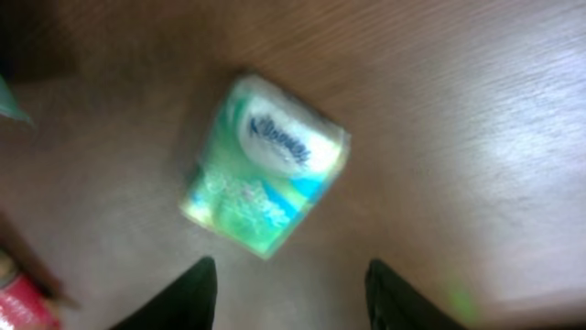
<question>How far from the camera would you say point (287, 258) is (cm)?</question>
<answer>Roughly 19.0 cm</answer>
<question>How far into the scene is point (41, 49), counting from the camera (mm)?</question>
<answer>Roughly 139 mm</answer>
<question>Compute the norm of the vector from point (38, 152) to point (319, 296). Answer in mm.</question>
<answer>Roughly 197 mm</answer>
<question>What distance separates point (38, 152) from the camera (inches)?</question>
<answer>Roughly 6.7 in</answer>
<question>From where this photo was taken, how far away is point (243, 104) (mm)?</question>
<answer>Roughly 130 mm</answer>
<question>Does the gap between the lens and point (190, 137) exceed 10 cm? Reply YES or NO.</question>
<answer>YES</answer>
